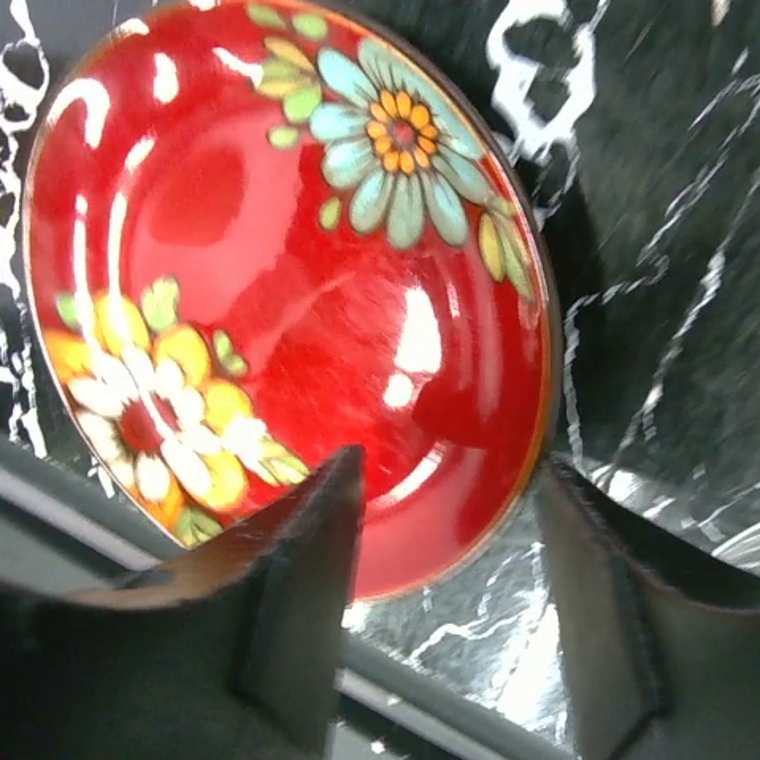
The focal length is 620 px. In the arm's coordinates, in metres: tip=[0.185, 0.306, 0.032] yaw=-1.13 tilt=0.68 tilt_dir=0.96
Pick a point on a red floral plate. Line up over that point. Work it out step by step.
Red floral plate: pixel (289, 270)
Spot straight below the gripper: (458, 455)
Error right in the picture ≈ -0.046 m
Error up in the picture ≈ 0.045 m
Picture right, in the arm's axes = (cos(yaw), sin(yaw)) = (cos(-1.13), sin(-1.13)) = (0.427, -0.904)
Picture up, in the arm's axes = (-sin(yaw), cos(yaw)) = (0.904, 0.427)
Move = error right × picture right + error up × picture up = -0.046 × (0.427, -0.904) + 0.045 × (0.904, 0.427) = (0.021, 0.061) m
Target = tip + move = (0.185, 0.306) + (0.021, 0.061) = (0.206, 0.367) m
Distance to move = √(0.021² + 0.061²) = 0.065 m
Lined up to begin with (within 0.02 m)? 0.065 ≥ 0.02, so no
